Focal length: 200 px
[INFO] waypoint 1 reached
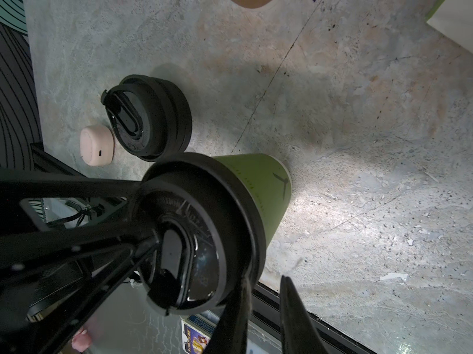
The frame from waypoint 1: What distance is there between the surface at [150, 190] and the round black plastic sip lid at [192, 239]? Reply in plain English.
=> The actual distance between the surface at [150, 190] and the round black plastic sip lid at [192, 239] is close to 32 mm.
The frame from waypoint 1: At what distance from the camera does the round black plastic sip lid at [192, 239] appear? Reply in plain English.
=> From where the picture was taken, the round black plastic sip lid at [192, 239] is about 99 mm away.
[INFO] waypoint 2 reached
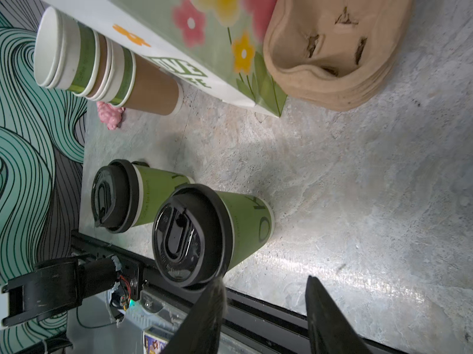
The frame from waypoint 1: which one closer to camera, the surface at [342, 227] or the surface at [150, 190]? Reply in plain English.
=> When the surface at [342, 227] and the surface at [150, 190] are compared by distance to the camera, the closer is the surface at [150, 190].
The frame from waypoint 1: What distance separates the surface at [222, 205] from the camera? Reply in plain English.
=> The camera sees the surface at [222, 205] at a depth of 95 mm.
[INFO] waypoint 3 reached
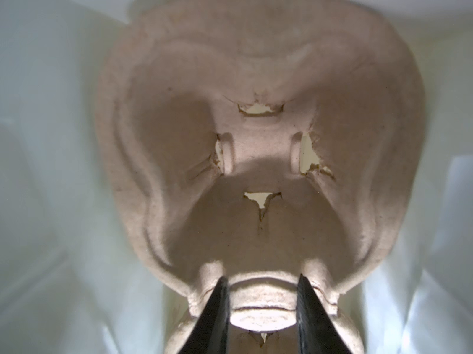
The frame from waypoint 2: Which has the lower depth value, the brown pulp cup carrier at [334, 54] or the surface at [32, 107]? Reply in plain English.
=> Between the brown pulp cup carrier at [334, 54] and the surface at [32, 107], the one more in the foreground is the brown pulp cup carrier at [334, 54].
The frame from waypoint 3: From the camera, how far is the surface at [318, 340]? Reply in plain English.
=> The distance from the camera to the surface at [318, 340] is 58 mm.
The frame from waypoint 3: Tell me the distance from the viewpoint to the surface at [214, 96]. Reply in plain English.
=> Seen from the camera, the surface at [214, 96] lies at a depth of 88 mm.
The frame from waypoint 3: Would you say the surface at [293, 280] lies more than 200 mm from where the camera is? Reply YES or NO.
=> NO
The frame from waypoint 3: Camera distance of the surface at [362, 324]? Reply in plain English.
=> Along the camera's viewing axis, the surface at [362, 324] is 243 mm out.
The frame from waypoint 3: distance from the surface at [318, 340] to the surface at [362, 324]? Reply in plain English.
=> The actual distance between the surface at [318, 340] and the surface at [362, 324] is close to 268 mm.
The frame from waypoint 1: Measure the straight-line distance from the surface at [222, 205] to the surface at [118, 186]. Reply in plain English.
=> The direct distance between the surface at [222, 205] and the surface at [118, 186] works out to 79 mm.
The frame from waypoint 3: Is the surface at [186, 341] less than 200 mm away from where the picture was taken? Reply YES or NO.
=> YES
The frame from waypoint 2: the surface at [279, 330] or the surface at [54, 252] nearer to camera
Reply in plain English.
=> Of the surface at [279, 330] and the surface at [54, 252], the camera is closer to the surface at [279, 330].
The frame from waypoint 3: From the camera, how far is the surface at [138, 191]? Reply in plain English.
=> The surface at [138, 191] appears at a camera distance of 94 mm.
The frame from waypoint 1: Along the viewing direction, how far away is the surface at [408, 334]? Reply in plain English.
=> From where the picture was taken, the surface at [408, 334] is about 164 mm away.
